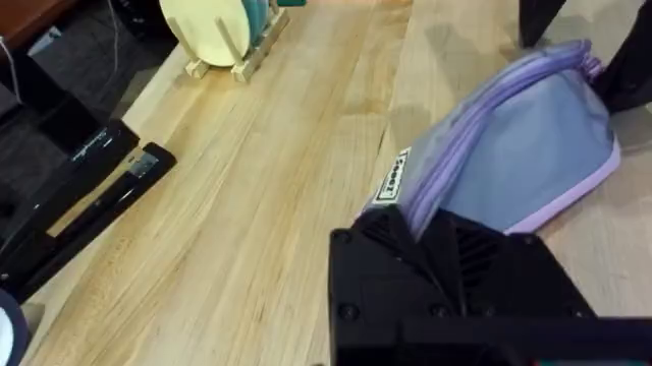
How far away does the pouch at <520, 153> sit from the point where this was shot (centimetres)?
Approx. 21.0 cm.
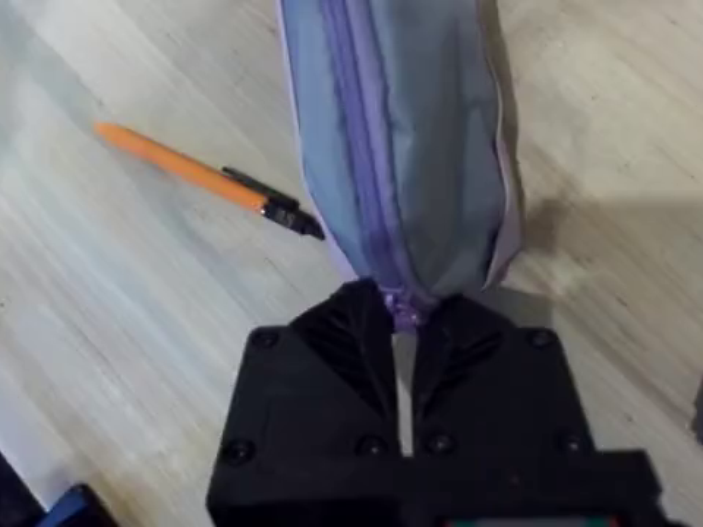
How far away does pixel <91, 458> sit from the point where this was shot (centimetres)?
Approx. 33.8 cm.
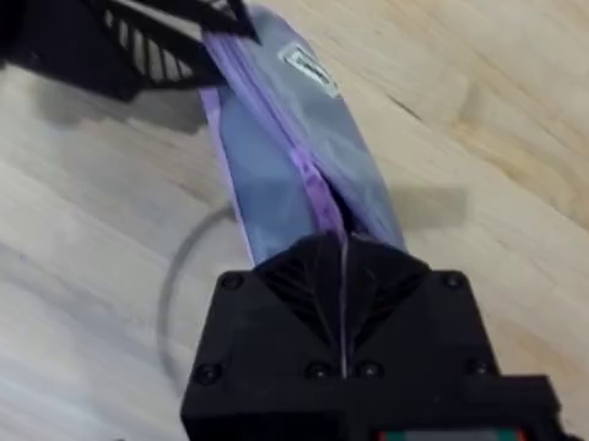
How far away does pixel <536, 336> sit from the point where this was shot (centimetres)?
Approx. 32.7 cm.
